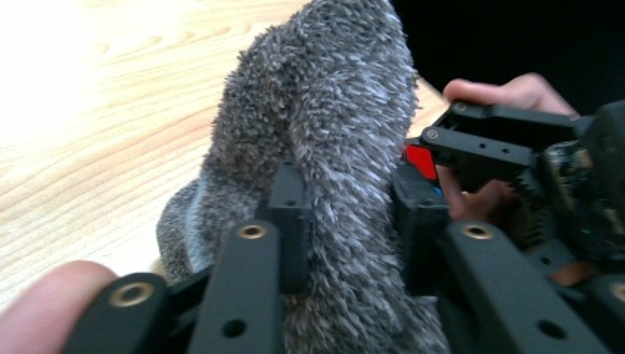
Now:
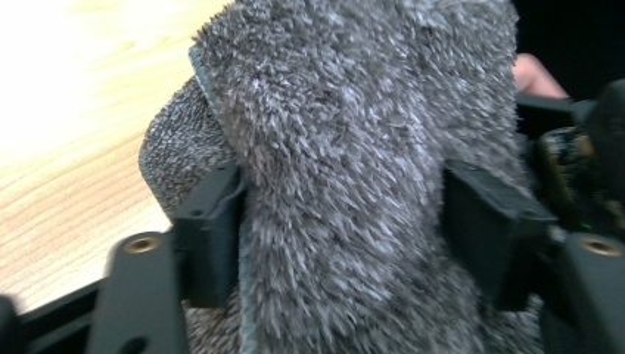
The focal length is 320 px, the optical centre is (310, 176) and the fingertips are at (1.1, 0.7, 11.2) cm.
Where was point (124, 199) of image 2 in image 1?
[153, 189]
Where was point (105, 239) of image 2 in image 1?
[136, 226]
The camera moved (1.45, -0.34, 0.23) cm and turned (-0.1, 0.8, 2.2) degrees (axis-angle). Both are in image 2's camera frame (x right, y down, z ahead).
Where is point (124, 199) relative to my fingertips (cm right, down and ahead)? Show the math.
In image 1: (153, 189)
Lens distortion: small
Corrected for the turn = (153, 189) rotated by (0.1, -0.8, -2.2) degrees = (148, 195)
Parallax in x = 148 - 124 = 24 px
Pixels from centre = 148 - 310 = -162 px
Depth = (focal length · move right - pixels from centre · move ahead) / parallax = (320 · 1.45 - (-162) · 0.23) / 24 = (464 - (-37.26)) / 24 = 501.26 / 24 = 20.9 cm
Right of the camera = (x - centre x) · depth / focal length = (124 - 310) · 20.9 / 320 = -12.1 cm
Down from the camera = (y - centre y) · depth / focal length = (199 - 176) · 20.9 / 320 = 1.5 cm
Offset = (right, down, depth) - fingertips = (-12.1, 1.5, 20.9) - (1.1, 0.7, 11.2) = (-13.2, 0.8, 9.7) cm
Would closing now pinch that exact spot? no
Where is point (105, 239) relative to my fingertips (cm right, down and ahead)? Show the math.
In image 1: (136, 226)
Lens distortion: small
Corrected for the turn = (136, 226) rotated by (0.1, -0.8, -2.2) degrees = (132, 233)
Parallax in x = 132 - 105 = 27 px
Pixels from centre = 132 - 310 = -178 px
Depth = (focal length · move right - pixels from centre · move ahead) / parallax = (320 · 1.45 - (-178) · 0.23) / 27 = (464 - (-40.94)) / 27 = 504.94 / 27 = 18.7 cm
Right of the camera = (x - centre x) · depth / focal length = (105 - 310) · 18.7 / 320 = -12.0 cm
Down from the camera = (y - centre y) · depth / focal length = (239 - 176) · 18.7 / 320 = 3.7 cm
Offset = (right, down, depth) - fingertips = (-12.0, 3.7, 18.7) - (1.1, 0.7, 11.2) = (-13.1, 3.0, 7.5) cm
Would closing now pinch that exact spot? no
